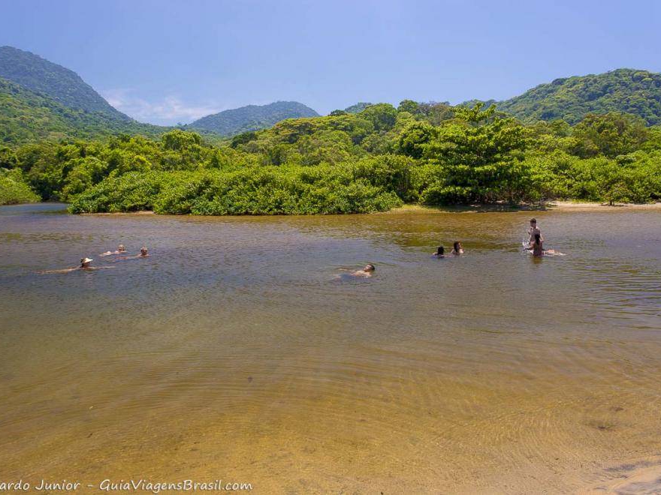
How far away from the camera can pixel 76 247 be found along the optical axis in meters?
20.0

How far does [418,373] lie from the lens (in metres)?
6.36

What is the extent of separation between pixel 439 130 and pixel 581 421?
38295 mm

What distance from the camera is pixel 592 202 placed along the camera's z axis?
32750 millimetres

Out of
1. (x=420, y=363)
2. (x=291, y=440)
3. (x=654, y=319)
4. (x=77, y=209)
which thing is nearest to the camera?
(x=291, y=440)

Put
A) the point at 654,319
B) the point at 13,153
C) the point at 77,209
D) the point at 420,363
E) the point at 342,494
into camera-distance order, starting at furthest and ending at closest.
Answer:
the point at 13,153 → the point at 77,209 → the point at 654,319 → the point at 420,363 → the point at 342,494

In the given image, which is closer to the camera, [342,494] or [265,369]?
[342,494]

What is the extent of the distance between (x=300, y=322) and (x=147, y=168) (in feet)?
163

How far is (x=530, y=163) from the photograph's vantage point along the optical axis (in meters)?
31.3

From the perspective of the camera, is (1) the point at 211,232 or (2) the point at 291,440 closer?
(2) the point at 291,440

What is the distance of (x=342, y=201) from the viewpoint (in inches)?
1313

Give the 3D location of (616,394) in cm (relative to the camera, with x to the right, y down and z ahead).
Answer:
(343, 177, 556)

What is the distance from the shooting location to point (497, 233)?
20909 mm

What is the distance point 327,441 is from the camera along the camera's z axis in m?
4.81

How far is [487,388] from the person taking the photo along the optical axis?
5871mm

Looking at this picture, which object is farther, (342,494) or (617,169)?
(617,169)

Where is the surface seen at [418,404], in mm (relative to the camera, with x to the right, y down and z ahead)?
(1038, 1866, 5494)

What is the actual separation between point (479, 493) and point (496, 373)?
8.49 feet

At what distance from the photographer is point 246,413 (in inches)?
216

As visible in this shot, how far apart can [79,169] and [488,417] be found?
6090 cm

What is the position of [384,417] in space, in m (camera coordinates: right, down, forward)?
(0.61, 1.92, 5.24)

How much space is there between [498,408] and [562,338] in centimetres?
287

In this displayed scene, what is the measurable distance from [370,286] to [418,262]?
136 inches
